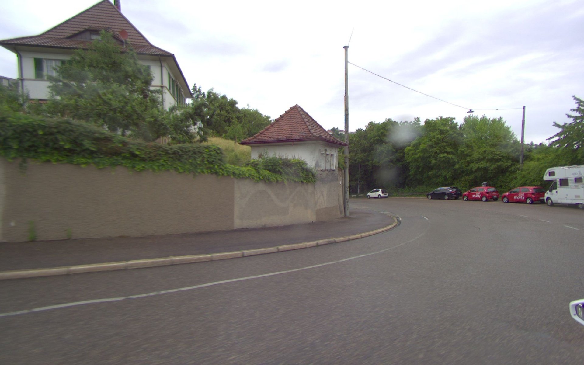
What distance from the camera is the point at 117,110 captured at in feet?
35.0

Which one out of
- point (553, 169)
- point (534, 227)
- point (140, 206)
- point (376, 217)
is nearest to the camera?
point (140, 206)

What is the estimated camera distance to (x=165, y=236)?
8209 millimetres

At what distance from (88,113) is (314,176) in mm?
9077

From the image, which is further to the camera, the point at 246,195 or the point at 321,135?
the point at 321,135

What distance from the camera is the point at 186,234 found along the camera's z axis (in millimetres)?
8724

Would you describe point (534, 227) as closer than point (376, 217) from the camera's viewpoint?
Yes

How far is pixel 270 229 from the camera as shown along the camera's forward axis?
10420mm

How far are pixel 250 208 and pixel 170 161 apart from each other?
3225 mm

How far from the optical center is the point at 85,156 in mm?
7255

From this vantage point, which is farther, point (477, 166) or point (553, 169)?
point (477, 166)

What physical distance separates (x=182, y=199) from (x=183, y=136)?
5374 mm

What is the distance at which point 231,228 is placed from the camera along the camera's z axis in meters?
9.89

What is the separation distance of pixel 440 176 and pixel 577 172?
70.3 ft

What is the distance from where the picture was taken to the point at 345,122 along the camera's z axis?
1937 centimetres

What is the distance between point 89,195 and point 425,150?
44.8 metres

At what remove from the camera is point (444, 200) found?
32.3m

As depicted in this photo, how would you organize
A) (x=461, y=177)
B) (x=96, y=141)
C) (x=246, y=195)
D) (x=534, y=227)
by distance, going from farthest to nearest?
(x=461, y=177) > (x=534, y=227) > (x=246, y=195) > (x=96, y=141)

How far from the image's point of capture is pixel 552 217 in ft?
51.8

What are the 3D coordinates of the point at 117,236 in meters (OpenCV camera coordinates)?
(-4.50, 1.28, 7.65)

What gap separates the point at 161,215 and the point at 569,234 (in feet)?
44.1

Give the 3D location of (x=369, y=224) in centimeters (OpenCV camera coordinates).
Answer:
(349, 177, 1389)

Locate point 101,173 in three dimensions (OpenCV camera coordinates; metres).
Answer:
(-4.79, -0.27, 7.44)
